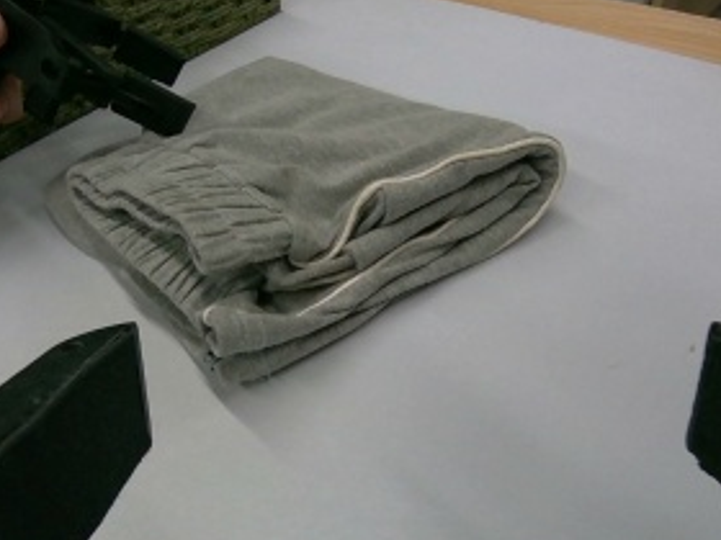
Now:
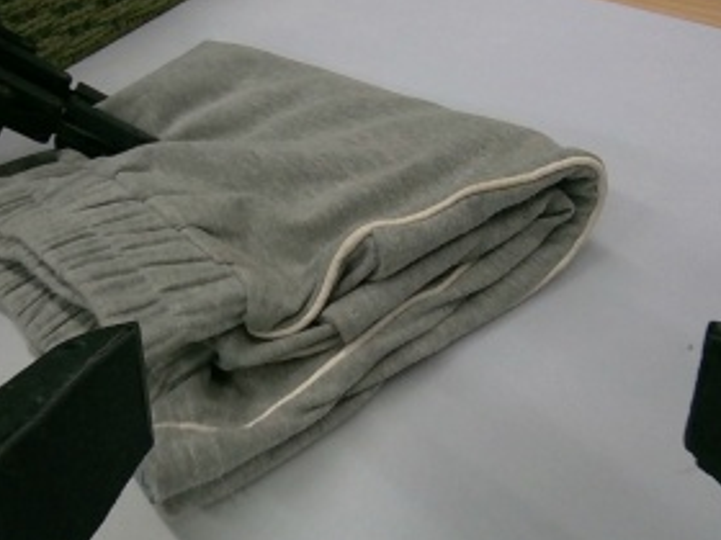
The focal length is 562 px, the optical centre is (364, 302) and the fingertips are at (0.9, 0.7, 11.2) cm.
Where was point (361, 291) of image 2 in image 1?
[373, 232]
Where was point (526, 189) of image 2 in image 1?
[498, 159]
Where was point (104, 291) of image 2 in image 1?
[193, 220]
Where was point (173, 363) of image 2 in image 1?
[234, 280]
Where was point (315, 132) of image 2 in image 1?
[345, 127]
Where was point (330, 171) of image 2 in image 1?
[355, 153]
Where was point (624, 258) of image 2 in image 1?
[582, 224]
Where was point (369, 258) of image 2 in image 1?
[379, 207]
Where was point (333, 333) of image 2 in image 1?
[351, 263]
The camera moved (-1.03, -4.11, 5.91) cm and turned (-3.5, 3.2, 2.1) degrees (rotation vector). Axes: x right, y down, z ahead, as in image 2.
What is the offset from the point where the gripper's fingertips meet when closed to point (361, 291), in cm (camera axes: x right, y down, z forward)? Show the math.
In image 1: (373, 232)
Lens distortion: small
Without the rotation = (373, 232) rotated by (3.5, -3.2, -2.1) degrees = (338, 197)
Disparity in y = 197 − 291 = -94 px
Pixels from centre = 197 − 302 = -105 px
Depth = (focal length × move down − pixels from centre × move ahead) ÷ disparity = (562 × (-4.11) − (-105) × 5.91) ÷ (-94) = (-2309.82 − (-620.55)) ÷ (-94) = -1689.27 ÷ (-94) = 18.0 cm
Right of the camera = (x − centre x) × depth ÷ focal length = (361 − 364) × 18.0 ÷ 562 = -0.1 cm
Down from the camera = (y − centre y) × depth ÷ focal length = (291 − 302) × 18.0 ÷ 562 = -0.4 cm
From the fingertips = (right, down, depth) − fingertips = (-0.1, -0.4, 18.0) − (0.9, 0.7, 11.2) = (-1.0, -1.1, 6.8) cm
Would the fingertips close on that exact spot? no
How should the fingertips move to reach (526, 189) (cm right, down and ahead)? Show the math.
In image 1: (498, 159)
Lens distortion: small
Without the rotation = (498, 159) rotated by (3.5, -3.2, -2.1) degrees = (461, 119)
Disparity in y = 119 − 189 = -70 px
Pixels from centre = 119 − 302 = -183 px
Depth = (focal length × move down − pixels from centre × move ahead) ÷ disparity = (562 × (-4.11) − (-183) × 5.91) ÷ (-70) = (-2309.82 − (-1081.53)) ÷ (-70) = -1228.29 ÷ (-70) = 17.5 cm
Right of the camera = (x − centre x) × depth ÷ focal length = (526 − 364) × 17.5 ÷ 562 = 5.0 cm
Down from the camera = (y − centre y) × depth ÷ focal length = (189 − 302) × 17.5 ÷ 562 = -3.5 cm
From the fingertips = (right, down, depth) − fingertips = (5.0, -3.5, 17.5) − (0.9, 0.7, 11.2) = (4.1, -4.2, 6.3) cm
Would the fingertips close on that exact spot? no
